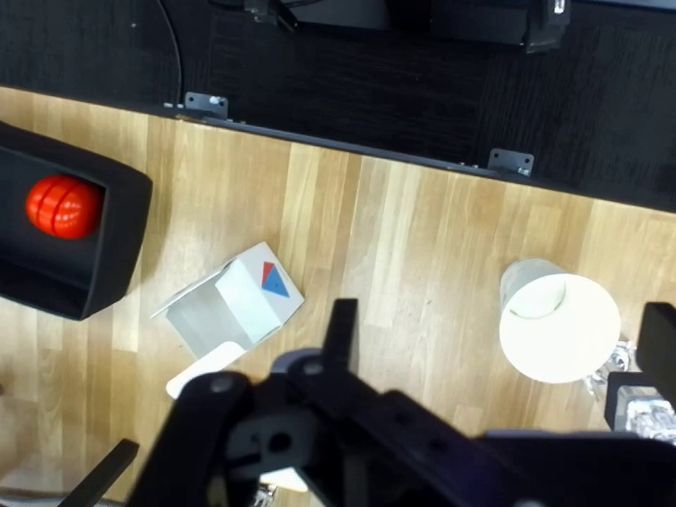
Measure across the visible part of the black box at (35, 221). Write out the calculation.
Physical span ≈ 14.4 cm
Endpoints: (10, 298), (62, 143)
Span in pixels = √((62 - 10)² + (298 - 143)²) = 163 px
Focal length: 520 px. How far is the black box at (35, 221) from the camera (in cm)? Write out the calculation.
Distance = focal length × physical span / span in pixels = 520 × 14.4 / 163 = 45.9 cm
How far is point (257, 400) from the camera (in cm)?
11.0
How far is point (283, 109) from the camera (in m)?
1.18
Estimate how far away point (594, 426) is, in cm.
51.8
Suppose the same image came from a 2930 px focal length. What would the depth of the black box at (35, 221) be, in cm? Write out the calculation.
Distance = focal length × physical span / span in pixels = 2930 × 14.4 / 163 = 258.8 cm
